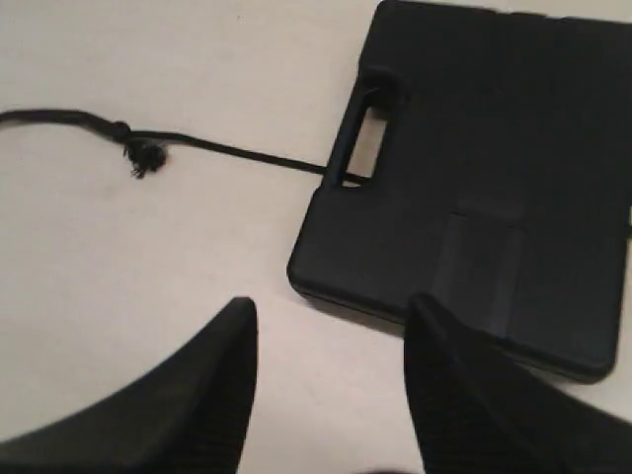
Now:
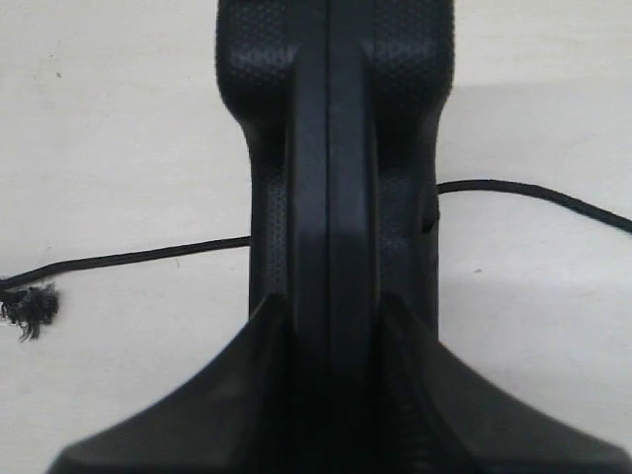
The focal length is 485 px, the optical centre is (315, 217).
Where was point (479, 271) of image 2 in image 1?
hidden
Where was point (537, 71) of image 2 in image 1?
hidden
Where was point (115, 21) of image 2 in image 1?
out of view
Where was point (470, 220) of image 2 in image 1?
hidden
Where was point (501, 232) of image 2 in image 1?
hidden
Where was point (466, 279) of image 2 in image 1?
hidden
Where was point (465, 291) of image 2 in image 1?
hidden
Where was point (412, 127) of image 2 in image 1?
moved
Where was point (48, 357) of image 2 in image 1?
[143, 195]
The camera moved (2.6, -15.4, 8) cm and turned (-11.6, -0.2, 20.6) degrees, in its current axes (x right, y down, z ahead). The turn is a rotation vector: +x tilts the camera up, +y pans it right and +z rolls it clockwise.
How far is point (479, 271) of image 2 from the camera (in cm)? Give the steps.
Match in image 1: hidden, so can't triangulate
Estimated depth ≈ 29.6 cm
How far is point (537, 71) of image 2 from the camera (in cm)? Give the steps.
Match in image 1: hidden, so can't triangulate
Estimated depth ≈ 30.6 cm
